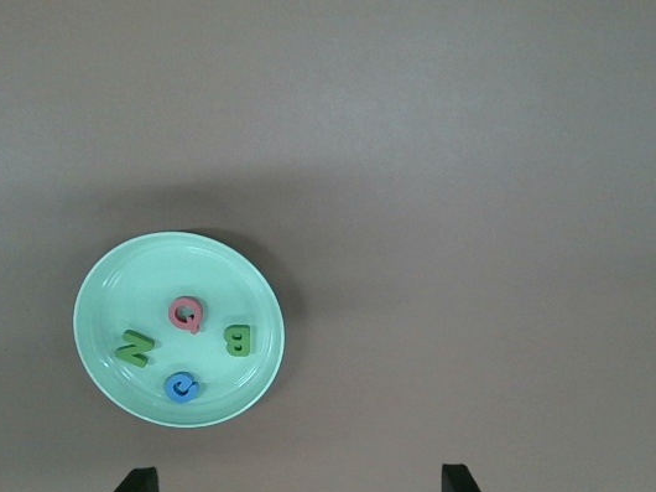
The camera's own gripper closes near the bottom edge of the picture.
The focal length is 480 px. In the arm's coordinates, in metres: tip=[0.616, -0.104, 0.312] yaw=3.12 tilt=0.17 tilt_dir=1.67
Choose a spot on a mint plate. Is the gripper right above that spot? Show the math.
Mint plate: at (119, 290)
Going straight down, the gripper lands at: (311, 271)
Offset right in the picture ≈ -0.184 m
Offset up in the picture ≈ -0.015 m
Picture right, in the arm's axes = (cos(yaw), sin(yaw)) = (cos(3.12), sin(3.12)) = (-1.000, 0.022)
Picture up, in the arm's axes = (-sin(yaw), cos(yaw)) = (-0.022, -1.000)
Move = offset right × picture right + offset up × picture up = -0.184 × (-1.000, 0.022) + (-0.015) × (-0.022, -1.000) = (0.184, 0.011) m
Target = tip + move = (0.616, -0.104) + (0.184, 0.011) = (0.800, -0.093) m
Distance to move = √(0.184² + 0.011²) = 0.184 m
Lined up (within 0.02 m)? 0.184 ≥ 0.02, so no
